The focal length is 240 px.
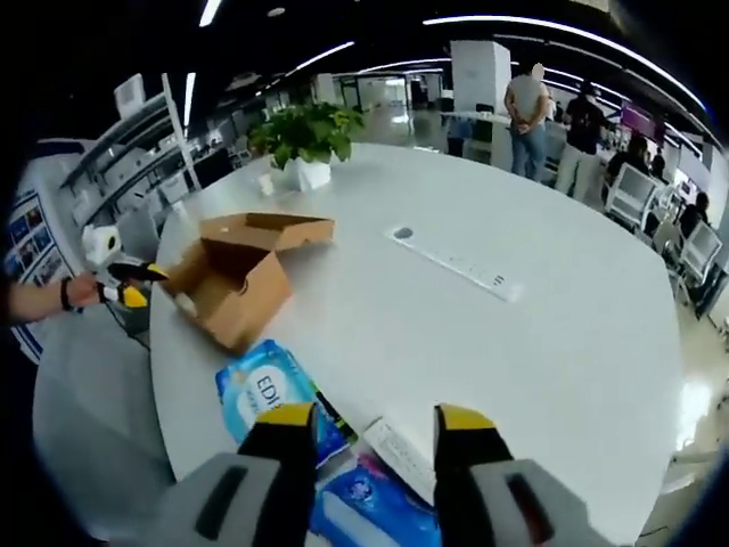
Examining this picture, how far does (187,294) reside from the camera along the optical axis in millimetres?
439

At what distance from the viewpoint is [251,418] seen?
0.712 ft

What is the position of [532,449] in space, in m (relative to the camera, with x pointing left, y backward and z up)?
(-0.177, -0.184, -0.176)

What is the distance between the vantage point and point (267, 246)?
362 millimetres

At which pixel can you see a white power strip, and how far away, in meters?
(456,262), 0.405 meters

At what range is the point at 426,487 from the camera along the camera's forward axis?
144mm

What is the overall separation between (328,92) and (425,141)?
2991mm

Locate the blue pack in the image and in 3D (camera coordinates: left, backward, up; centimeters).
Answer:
[271, 397], at (11.8, -23.8, -11.8)

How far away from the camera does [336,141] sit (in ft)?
1.924

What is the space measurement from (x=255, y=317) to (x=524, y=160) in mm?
2589

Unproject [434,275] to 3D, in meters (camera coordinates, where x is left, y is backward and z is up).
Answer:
(-0.099, -0.391, 0.030)

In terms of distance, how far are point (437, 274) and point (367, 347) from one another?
0.569 ft

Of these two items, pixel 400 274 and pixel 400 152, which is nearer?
pixel 400 274

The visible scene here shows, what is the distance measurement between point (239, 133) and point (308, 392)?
6456mm

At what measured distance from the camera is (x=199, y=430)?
0.775ft

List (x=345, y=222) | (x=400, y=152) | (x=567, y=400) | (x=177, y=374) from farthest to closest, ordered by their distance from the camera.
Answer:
(x=400, y=152) → (x=345, y=222) → (x=177, y=374) → (x=567, y=400)

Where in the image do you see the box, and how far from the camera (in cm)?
(239, 274), 46.1 cm

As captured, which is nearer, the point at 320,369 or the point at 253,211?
the point at 320,369

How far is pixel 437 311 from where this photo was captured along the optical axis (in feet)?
1.113

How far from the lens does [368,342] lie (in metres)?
0.320
